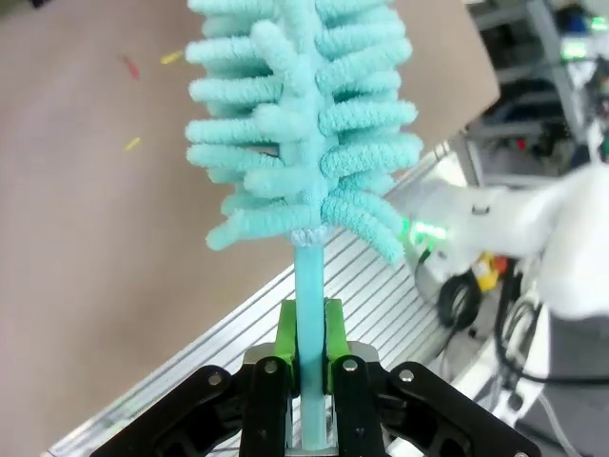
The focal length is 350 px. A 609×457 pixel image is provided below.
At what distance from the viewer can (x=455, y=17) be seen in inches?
19.40

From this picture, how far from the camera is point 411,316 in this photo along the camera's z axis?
0.72m

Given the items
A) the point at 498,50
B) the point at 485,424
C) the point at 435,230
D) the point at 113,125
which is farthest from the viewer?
the point at 498,50

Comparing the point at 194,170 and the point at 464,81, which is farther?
the point at 464,81

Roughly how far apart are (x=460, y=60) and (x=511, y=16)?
112.1cm

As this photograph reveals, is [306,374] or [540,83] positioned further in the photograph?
[540,83]

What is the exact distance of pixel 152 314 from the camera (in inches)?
13.54

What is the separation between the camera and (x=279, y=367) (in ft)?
0.34

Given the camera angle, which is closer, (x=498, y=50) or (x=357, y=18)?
(x=357, y=18)

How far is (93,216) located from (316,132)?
0.30 meters

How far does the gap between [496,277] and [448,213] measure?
25.6cm

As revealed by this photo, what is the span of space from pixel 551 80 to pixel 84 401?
1.85m

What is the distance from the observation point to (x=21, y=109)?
0.812ft

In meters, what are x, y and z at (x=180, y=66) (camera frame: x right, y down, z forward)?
(-0.132, -0.177, 0.320)

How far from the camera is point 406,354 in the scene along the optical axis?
0.74m

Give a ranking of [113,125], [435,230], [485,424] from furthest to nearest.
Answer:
[435,230], [113,125], [485,424]

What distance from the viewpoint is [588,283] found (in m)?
0.34

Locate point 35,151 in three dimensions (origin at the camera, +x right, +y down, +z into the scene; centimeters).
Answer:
(-26.9, -8.2, 26.4)

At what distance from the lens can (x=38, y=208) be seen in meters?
0.27

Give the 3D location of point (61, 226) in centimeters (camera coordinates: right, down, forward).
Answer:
(-24.5, -0.8, 28.8)

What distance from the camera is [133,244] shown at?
32.6 centimetres

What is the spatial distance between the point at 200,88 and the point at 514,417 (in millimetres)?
1267

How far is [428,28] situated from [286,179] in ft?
1.75
